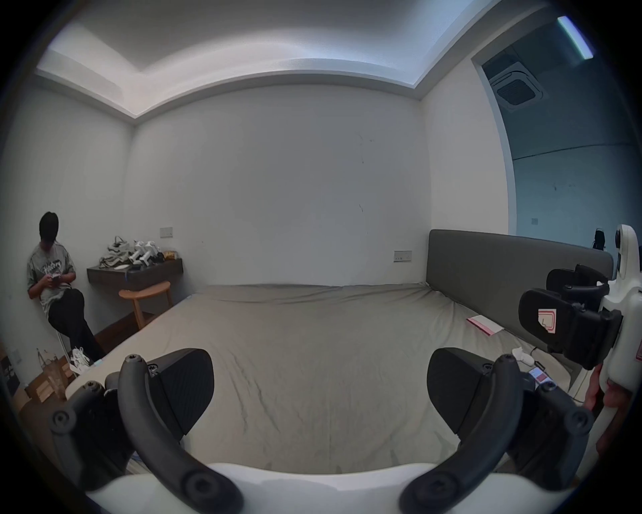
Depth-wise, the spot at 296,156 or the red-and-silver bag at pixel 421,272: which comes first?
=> Not in frame.
